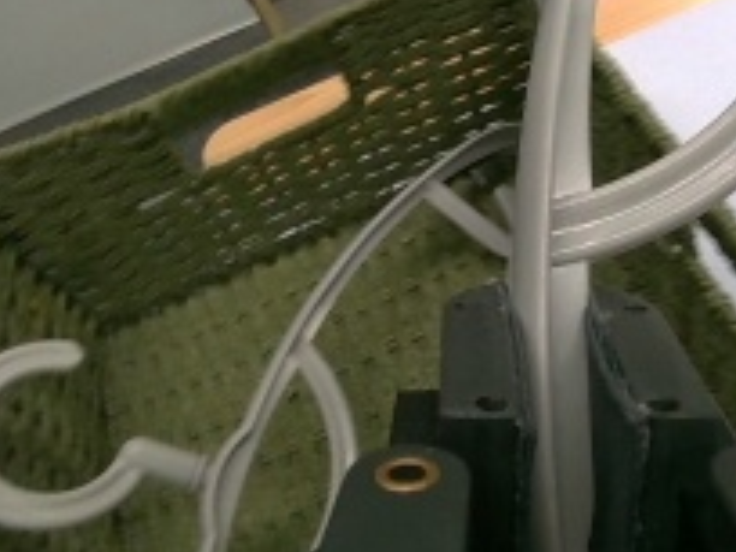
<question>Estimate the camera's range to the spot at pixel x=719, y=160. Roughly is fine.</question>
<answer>9 centimetres.</answer>
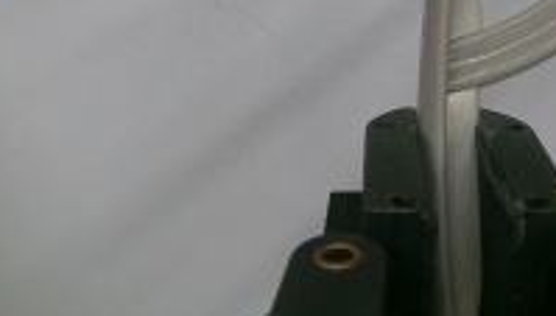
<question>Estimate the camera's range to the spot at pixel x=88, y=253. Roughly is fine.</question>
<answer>26 centimetres.</answer>
